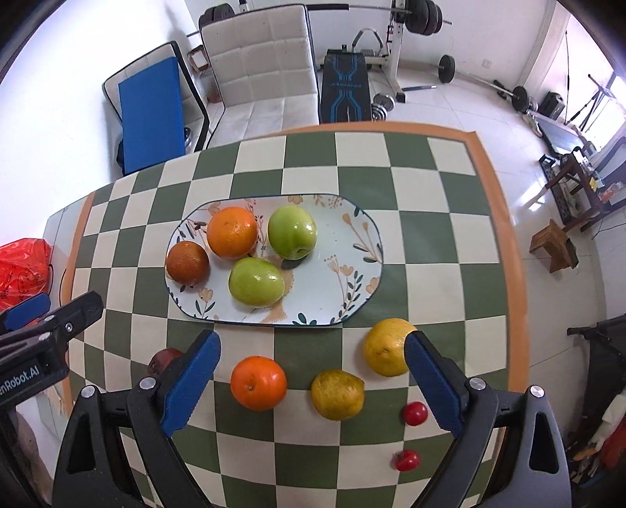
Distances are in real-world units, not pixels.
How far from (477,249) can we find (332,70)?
1.549 metres

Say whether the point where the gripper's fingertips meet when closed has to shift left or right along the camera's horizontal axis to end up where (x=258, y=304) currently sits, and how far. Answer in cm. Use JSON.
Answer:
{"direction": "left", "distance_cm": 5.7}

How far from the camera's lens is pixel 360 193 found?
0.316m

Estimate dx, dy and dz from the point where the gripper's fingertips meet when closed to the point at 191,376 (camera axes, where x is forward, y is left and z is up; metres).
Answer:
(-0.049, 0.049, -0.008)

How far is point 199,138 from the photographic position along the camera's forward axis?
80.9cm

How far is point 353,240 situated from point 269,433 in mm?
262

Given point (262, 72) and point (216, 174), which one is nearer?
point (216, 174)

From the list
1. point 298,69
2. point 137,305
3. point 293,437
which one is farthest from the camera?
point 298,69

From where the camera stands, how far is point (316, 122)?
2.450 ft

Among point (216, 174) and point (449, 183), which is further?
point (216, 174)

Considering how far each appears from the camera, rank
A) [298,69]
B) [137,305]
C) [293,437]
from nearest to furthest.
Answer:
[293,437] → [137,305] → [298,69]

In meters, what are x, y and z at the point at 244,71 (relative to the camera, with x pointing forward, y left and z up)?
(0.684, 0.258, 0.755)

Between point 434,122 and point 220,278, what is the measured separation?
1.658 metres

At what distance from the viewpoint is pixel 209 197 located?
0.339 metres

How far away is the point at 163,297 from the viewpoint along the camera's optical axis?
0.302 metres

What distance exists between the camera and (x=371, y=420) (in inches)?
9.31

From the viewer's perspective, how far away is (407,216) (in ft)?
0.988

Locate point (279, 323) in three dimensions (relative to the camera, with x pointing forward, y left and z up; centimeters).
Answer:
(25.2, 3.3, -6.2)

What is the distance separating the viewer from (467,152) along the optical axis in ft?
1.063

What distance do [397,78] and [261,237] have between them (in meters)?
1.999

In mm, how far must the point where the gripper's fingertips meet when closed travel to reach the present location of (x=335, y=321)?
122

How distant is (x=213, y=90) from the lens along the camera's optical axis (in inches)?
56.28

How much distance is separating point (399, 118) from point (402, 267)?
143.6cm

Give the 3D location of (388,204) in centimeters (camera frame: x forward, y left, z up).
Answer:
(30.8, -10.5, 8.2)

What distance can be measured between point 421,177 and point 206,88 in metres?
1.936

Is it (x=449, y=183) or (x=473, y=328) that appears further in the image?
(x=449, y=183)

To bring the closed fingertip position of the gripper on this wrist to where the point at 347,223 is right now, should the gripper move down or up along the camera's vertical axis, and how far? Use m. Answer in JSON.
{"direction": "up", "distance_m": 0.088}
